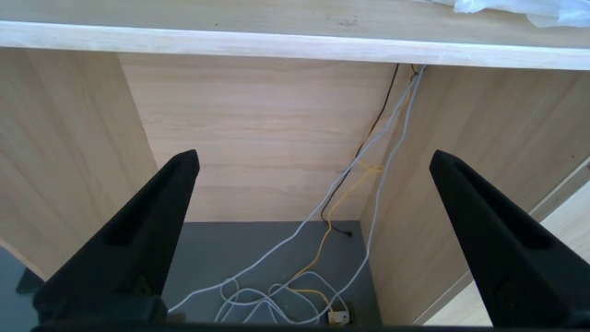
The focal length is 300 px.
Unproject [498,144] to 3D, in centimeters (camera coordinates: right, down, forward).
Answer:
(35.5, -5.8, 53.3)

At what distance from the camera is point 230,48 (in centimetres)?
23.7

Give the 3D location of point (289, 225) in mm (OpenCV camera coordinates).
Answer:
(-23, 194, 1213)

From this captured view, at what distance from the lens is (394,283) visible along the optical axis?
945 mm

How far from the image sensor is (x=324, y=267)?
3.670ft

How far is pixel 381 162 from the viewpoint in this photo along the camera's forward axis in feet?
3.330

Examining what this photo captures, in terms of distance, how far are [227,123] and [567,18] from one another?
0.756 m

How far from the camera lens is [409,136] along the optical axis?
2.732 ft

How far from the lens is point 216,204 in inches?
44.63

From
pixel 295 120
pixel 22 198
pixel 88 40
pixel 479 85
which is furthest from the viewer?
pixel 295 120

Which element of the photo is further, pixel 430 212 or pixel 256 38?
pixel 430 212

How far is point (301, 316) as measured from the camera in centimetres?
102.6

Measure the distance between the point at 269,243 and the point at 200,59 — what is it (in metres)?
0.702

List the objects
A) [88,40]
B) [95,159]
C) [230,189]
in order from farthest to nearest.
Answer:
[230,189] > [95,159] > [88,40]

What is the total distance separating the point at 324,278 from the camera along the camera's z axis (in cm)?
109.5

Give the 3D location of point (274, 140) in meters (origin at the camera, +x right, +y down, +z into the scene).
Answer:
(-0.066, -0.110, 0.929)

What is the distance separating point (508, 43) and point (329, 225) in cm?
102.7

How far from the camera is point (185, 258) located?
3.646ft

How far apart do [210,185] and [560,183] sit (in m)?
0.919

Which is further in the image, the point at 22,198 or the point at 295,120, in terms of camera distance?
the point at 295,120

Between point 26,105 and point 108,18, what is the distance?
373mm

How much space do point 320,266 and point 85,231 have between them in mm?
751

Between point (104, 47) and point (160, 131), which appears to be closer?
point (104, 47)
